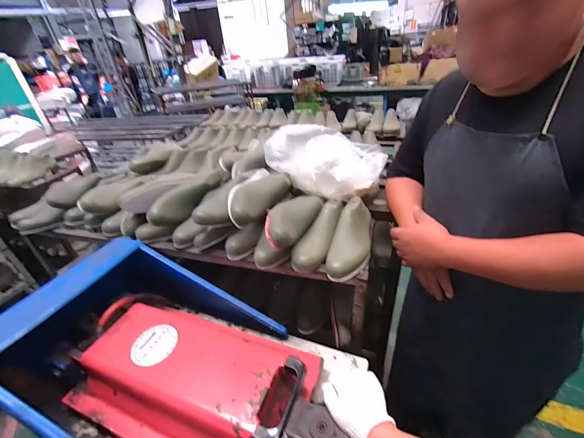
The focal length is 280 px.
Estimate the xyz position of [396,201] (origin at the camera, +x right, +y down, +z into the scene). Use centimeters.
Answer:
(28.6, -4.8, 77.5)

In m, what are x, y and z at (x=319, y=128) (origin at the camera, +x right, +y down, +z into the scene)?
(0.084, -0.276, 0.864)

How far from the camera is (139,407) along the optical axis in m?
0.577

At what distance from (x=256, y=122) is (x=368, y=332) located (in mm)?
1433

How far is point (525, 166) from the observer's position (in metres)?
0.501

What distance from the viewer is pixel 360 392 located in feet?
1.796

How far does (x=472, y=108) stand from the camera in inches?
24.02

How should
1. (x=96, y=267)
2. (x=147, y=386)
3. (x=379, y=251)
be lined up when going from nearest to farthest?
(x=147, y=386), (x=96, y=267), (x=379, y=251)

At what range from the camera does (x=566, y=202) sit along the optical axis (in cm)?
47.6

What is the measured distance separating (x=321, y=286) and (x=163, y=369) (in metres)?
0.438

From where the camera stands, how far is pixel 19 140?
189.4 cm

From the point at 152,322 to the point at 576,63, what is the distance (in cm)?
99.0

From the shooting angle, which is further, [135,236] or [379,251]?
[379,251]

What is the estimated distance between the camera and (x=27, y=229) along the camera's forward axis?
91.8 centimetres

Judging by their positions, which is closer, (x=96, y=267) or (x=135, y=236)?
(x=96, y=267)

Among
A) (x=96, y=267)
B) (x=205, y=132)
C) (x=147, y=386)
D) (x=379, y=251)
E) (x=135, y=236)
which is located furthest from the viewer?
(x=205, y=132)

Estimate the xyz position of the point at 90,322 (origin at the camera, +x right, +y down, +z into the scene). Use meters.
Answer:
(-0.503, 0.257, 0.704)

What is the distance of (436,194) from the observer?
0.671 m

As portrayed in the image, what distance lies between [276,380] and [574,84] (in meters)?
0.740

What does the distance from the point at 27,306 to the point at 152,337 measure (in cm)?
30.1

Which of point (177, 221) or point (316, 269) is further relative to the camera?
point (177, 221)

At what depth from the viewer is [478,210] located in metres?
0.566

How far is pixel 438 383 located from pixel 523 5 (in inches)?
33.41
